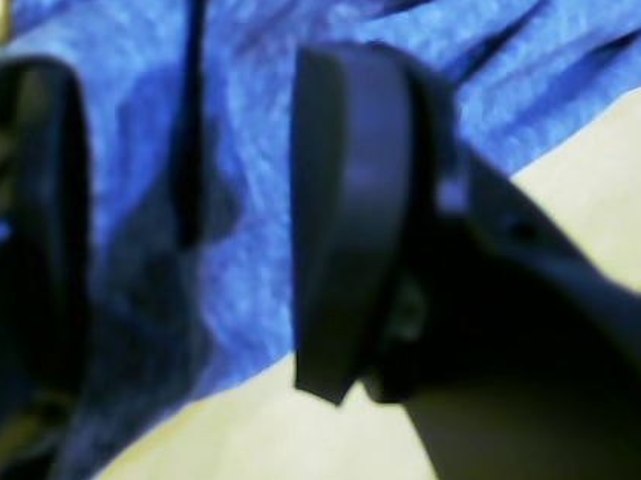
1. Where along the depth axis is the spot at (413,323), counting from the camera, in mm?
92 mm
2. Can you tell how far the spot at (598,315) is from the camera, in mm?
72 mm
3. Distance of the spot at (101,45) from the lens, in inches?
4 in
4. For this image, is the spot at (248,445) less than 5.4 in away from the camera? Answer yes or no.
no
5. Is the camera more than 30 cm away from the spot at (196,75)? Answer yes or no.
no
